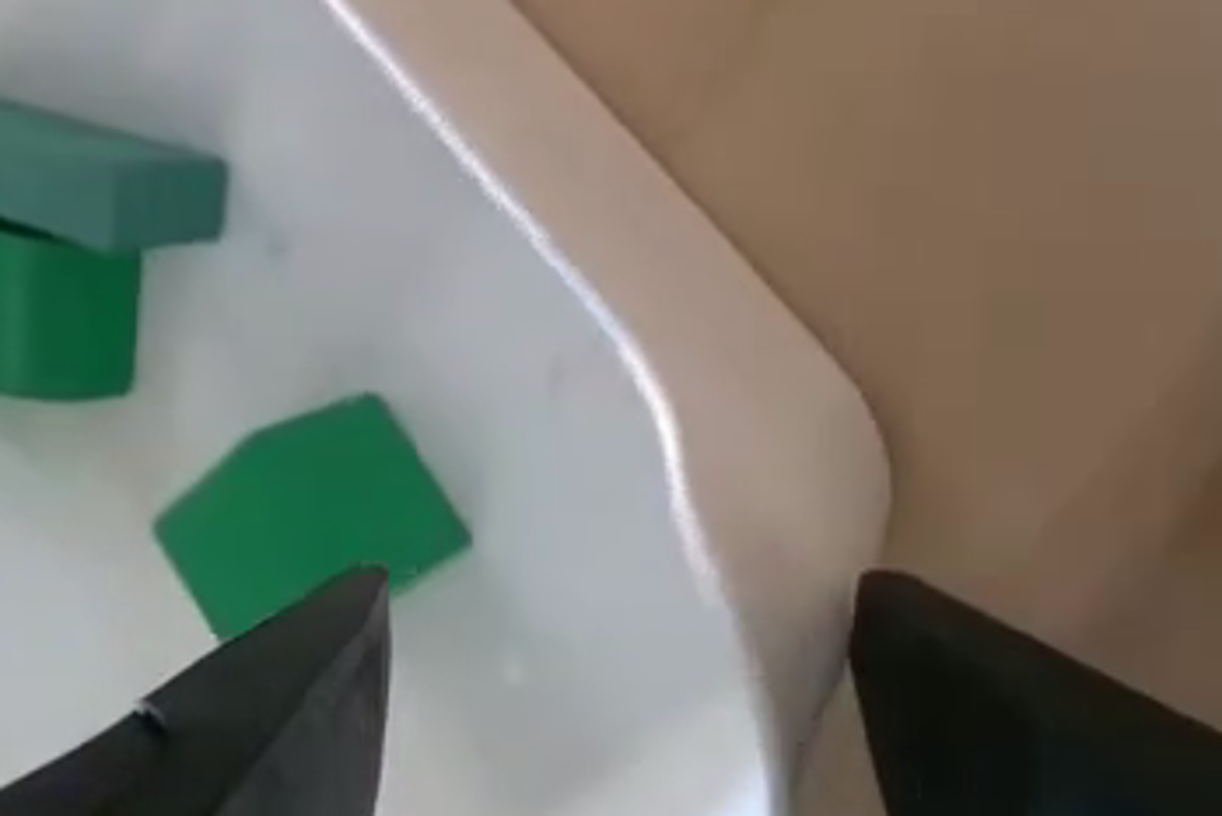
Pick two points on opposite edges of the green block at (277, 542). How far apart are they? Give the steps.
True size ≈ 4.5 cm
Edge pixels: (193, 597), (414, 456)
Size in the image = √((414 − 193)² + (597 − 456)²) = 262 px
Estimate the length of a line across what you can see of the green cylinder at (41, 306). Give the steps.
True size ≈ 3.0 cm
Edge pixels: (34, 395), (48, 235)
Size in the image = √((48 − 34)² + (395 − 235)²) = 161 px
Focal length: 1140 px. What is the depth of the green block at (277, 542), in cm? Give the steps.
Distance = focal length × true size ÷ size in the image = 1140 × 4.5 ÷ 262 = 19.6 cm
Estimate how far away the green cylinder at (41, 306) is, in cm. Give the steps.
Distance = focal length × true size ÷ size in the image = 1140 × 3.0 ÷ 161 = 21.2 cm
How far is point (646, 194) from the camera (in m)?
0.15
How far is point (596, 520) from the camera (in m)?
0.18
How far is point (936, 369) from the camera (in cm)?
14.8
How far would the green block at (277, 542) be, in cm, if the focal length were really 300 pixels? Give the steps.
Distance = focal length × true size ÷ size in the image = 300 × 4.5 ÷ 262 = 5.2 cm
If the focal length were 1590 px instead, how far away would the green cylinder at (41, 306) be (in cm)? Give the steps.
Distance = focal length × true size ÷ size in the image = 1590 × 3.0 ÷ 161 = 29.6 cm
